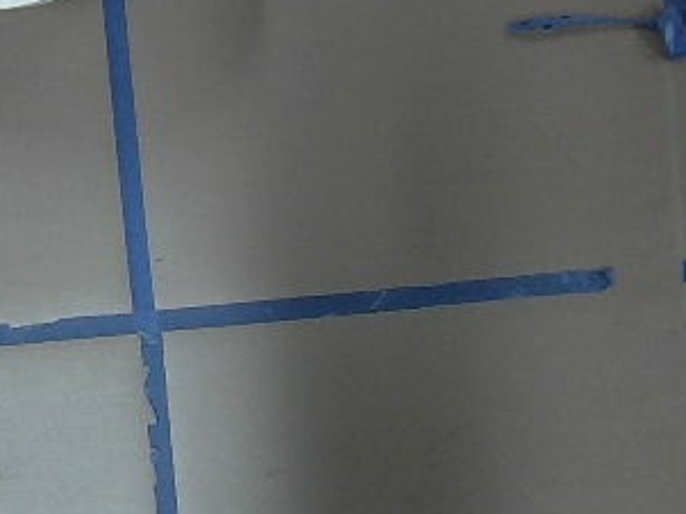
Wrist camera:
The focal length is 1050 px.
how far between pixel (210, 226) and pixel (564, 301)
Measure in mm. 160 mm.
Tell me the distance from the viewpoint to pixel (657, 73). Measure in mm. 481 mm.
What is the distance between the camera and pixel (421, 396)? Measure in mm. 478 mm.
